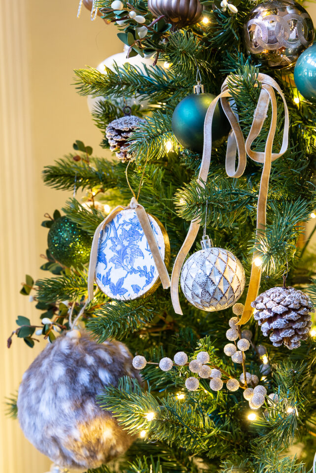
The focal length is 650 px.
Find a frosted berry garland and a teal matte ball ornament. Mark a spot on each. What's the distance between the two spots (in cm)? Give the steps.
Frosted berry garland: pixel (215, 371), depth ~ 83.4 cm
Teal matte ball ornament: pixel (195, 121), depth ~ 80.6 cm
Difference across the image ~ 31.7 cm
Depth difference = 83.4 - 80.6 = 2.8 cm
Distance = sqrt(difference across the image**2 + depth difference**2) = sqrt(31.7**2 + 2.8**2) = 31.8 cm
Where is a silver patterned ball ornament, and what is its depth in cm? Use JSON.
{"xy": [212, 278], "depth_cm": 77.4}
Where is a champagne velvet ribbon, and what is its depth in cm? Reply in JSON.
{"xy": [238, 172], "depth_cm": 81.1}
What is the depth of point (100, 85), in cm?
92.4
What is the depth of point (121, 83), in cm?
92.5
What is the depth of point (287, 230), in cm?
75.2
